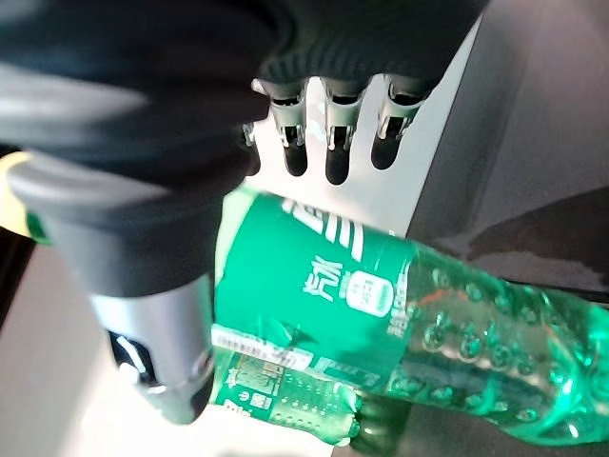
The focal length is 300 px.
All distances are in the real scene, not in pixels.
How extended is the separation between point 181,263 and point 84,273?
0.019 meters

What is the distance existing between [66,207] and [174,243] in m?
0.019

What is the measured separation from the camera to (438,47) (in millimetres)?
77

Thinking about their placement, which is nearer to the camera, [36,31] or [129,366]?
[36,31]

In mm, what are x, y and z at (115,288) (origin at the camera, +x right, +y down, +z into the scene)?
(-37, 9, 63)

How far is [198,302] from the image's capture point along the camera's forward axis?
0.242ft

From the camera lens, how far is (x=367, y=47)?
71 mm

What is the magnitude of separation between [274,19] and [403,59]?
0.042 metres

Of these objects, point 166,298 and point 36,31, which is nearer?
point 36,31

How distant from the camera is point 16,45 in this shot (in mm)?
38

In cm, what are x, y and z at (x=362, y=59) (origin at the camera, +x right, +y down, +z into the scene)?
(1.8, -4.6, 7.5)

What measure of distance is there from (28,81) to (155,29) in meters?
0.020

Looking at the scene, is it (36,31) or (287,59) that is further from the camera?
(287,59)

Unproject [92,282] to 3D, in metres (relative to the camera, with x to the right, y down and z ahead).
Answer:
(-0.041, 0.008, 0.063)

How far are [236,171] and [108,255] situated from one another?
30 millimetres

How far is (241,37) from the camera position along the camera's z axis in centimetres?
5.0

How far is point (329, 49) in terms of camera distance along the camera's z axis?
0.069 m

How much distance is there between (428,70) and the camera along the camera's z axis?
0.088 m

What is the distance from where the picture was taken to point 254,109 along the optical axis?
0.194ft

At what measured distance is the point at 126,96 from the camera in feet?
0.142
